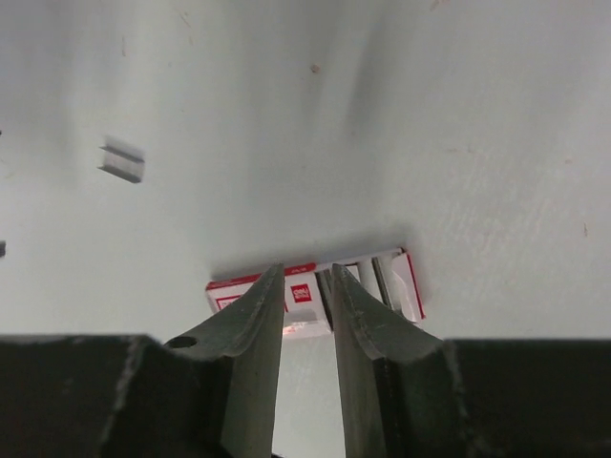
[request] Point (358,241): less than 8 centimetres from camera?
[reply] No.
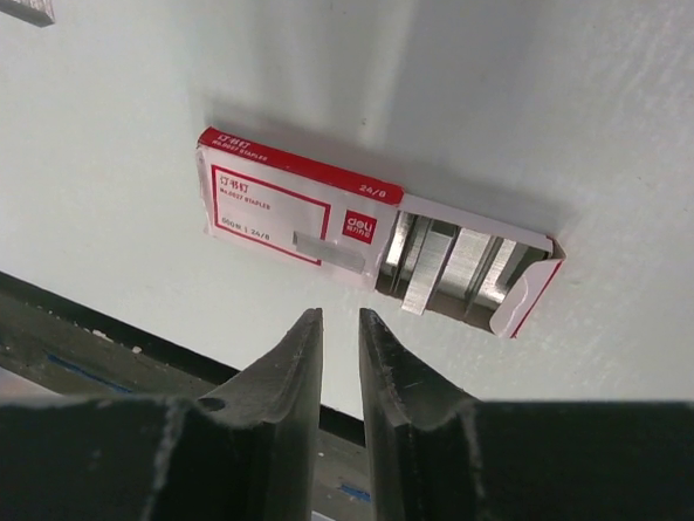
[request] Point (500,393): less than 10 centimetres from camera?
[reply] No.
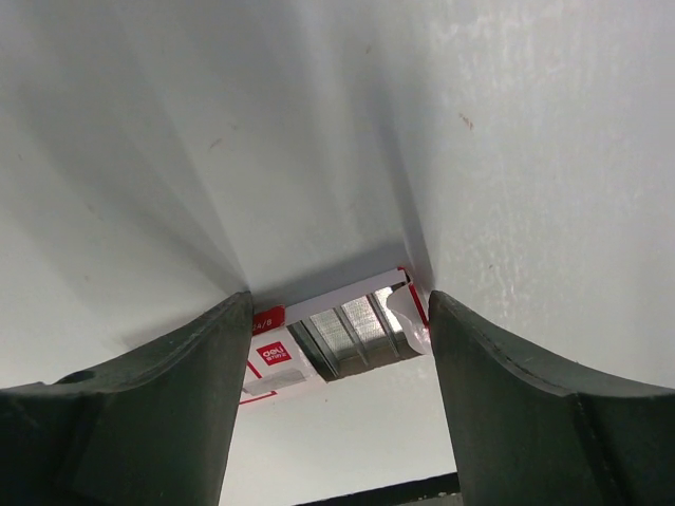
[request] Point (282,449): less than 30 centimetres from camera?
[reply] Yes.
